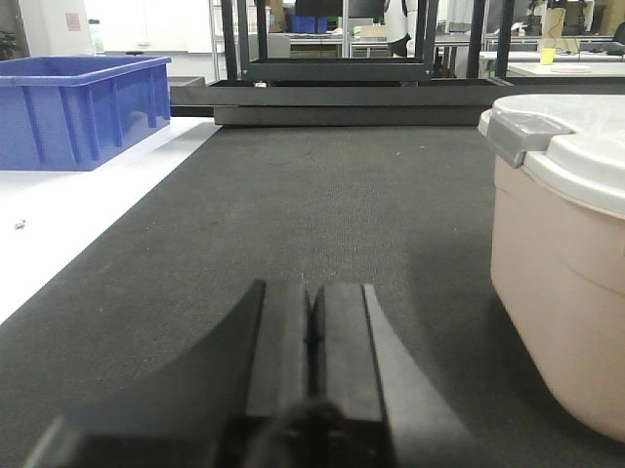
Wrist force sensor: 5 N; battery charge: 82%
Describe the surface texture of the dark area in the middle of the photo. It looks matte and finely grained, with a few small pale specks.
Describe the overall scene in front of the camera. The camera looks across a dark, flat surface, with the dark gripper blurred at the bottom of the view. A rounded pinkish-beige container with a white top stands on the right, and a blue plastic bin sits on a white surface at the upper left. Dark frames and a cluttered workspace are visible in the background.
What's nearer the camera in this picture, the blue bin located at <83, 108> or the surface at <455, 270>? the surface at <455, 270>
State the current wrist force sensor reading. The wrist force sensor reads 5 N.
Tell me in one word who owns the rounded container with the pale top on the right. Unknown
